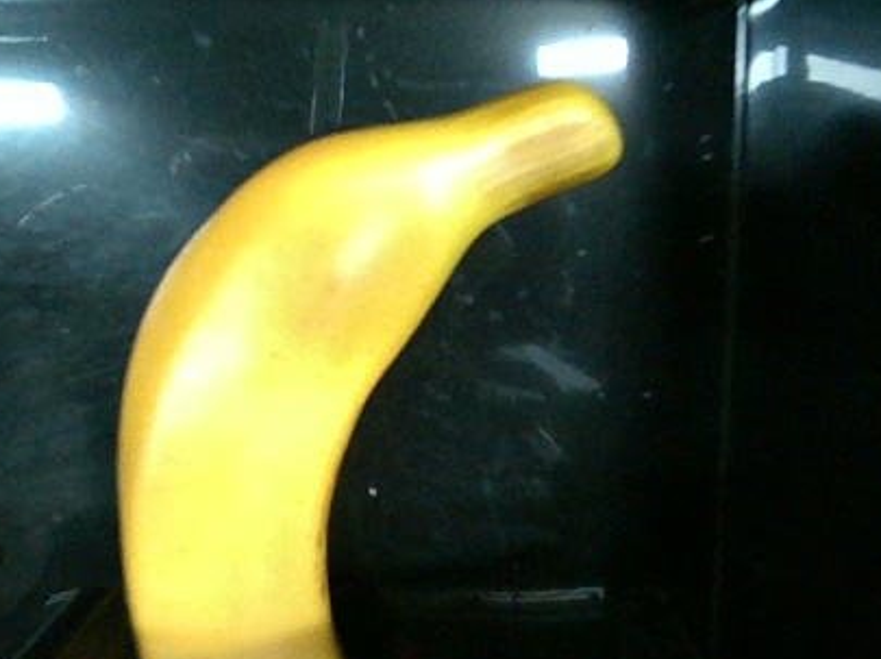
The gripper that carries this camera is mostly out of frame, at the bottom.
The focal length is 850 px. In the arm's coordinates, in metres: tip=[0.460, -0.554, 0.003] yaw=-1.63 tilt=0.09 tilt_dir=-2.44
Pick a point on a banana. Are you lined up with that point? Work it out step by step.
Banana: at (290, 303)
Going straight down, the gripper lands at: (371, 636)
Offset right in the picture ~ -0.010 m
Offset up in the picture ~ 0.071 m
Picture right, in the arm's axes = (cos(yaw), sin(yaw)) = (cos(-1.63), sin(-1.63)) = (-0.059, -0.998)
Picture up, in the arm's axes = (-sin(yaw), cos(yaw)) = (0.998, -0.059)
Move = offset right * picture right + offset up * picture up = -0.010 * (-0.059, -0.998) + 0.071 * (0.998, -0.059) = (0.071, 0.006) m
Goal = tip + move = (0.460, -0.554) + (0.071, 0.006) = (0.531, -0.548) m
Distance to move = sqrt(0.071**2 + 0.006**2) = 0.071 m
Lined up (within 0.02 m)? 0.071 >= 0.02, so no
